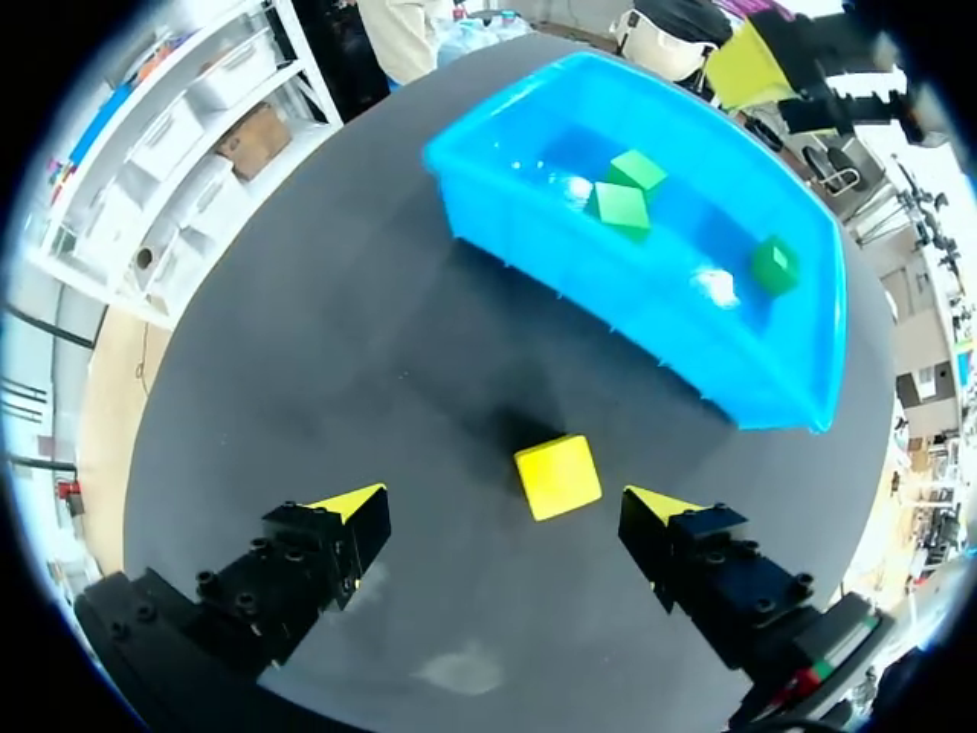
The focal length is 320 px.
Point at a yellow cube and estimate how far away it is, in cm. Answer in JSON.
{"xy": [557, 472], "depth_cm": 13.1}
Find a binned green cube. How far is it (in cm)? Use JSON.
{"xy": [632, 168], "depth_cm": 15.8}
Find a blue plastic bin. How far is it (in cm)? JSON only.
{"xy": [516, 167], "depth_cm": 18.1}
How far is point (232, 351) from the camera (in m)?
0.17
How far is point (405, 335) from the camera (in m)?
0.17
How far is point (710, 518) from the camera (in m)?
0.07
